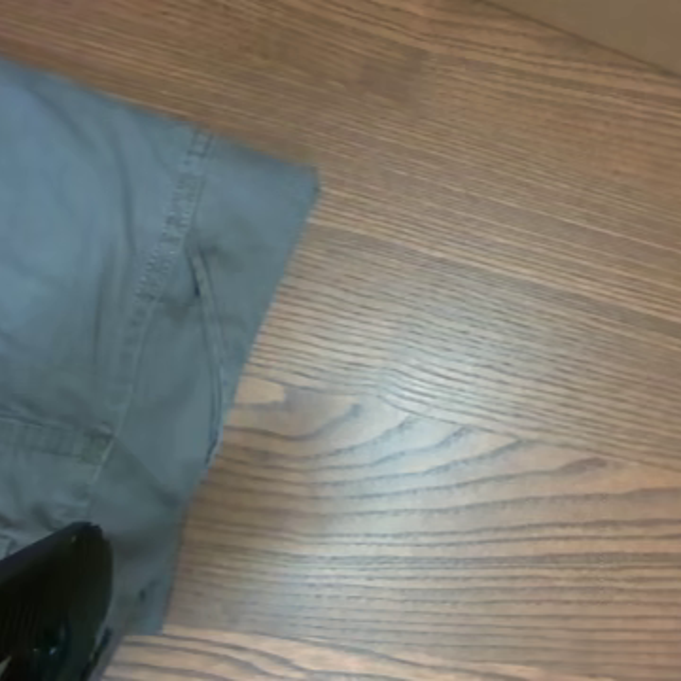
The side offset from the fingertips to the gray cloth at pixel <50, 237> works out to 6.0 inches to the left.
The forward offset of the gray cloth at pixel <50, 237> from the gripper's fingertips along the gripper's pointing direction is 7.2 inches.
